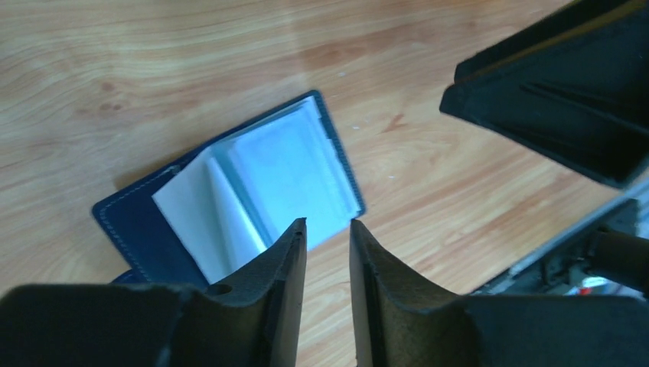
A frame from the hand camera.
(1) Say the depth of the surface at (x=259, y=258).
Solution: Roughly 0.097 meters
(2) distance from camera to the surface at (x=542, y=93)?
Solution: Roughly 0.132 meters
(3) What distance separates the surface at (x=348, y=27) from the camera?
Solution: Roughly 0.232 meters
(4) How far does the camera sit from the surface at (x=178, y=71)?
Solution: Roughly 0.193 meters
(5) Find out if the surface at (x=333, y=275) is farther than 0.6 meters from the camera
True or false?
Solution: False
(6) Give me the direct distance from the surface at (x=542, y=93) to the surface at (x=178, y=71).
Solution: Roughly 0.187 meters
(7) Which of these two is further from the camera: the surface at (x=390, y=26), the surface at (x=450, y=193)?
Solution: The surface at (x=450, y=193)
